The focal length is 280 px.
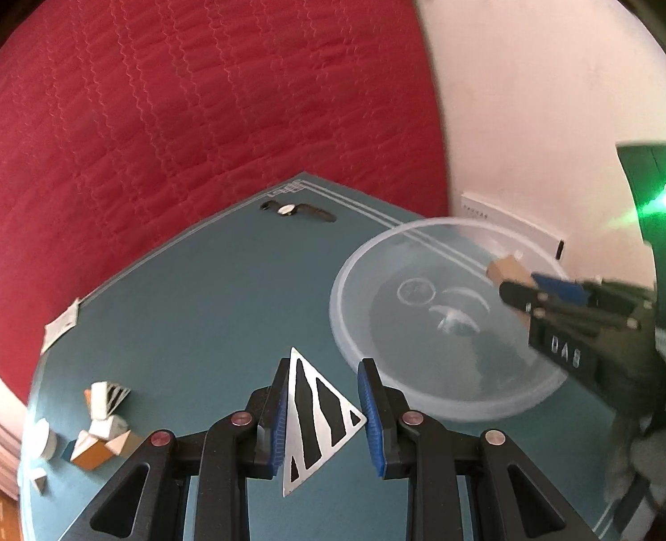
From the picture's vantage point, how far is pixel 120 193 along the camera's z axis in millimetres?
443

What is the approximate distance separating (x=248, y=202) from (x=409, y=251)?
0.40 meters

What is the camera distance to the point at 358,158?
0.68 meters

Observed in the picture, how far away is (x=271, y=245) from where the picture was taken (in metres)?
0.39

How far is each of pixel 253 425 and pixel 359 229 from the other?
1.079 ft

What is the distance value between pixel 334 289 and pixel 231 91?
50.8 centimetres

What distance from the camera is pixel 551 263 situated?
0.672ft

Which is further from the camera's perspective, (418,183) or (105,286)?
(418,183)

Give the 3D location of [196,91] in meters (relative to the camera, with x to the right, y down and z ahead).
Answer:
(-0.277, -0.378, 0.430)

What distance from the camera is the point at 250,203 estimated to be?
0.55 metres

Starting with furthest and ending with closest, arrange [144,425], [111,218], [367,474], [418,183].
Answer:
[418,183] > [111,218] > [144,425] > [367,474]

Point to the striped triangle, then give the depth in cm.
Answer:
[317,416], 8.3 cm

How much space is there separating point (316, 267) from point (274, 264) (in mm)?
63

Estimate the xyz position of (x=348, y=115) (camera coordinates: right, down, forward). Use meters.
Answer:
(0.038, -0.389, 0.609)

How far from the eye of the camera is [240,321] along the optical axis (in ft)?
0.93

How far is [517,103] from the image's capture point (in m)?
0.50

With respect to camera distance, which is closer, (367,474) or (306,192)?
(367,474)

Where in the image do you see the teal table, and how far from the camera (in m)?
(203, 302), 0.325 m

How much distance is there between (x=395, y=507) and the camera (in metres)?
0.12
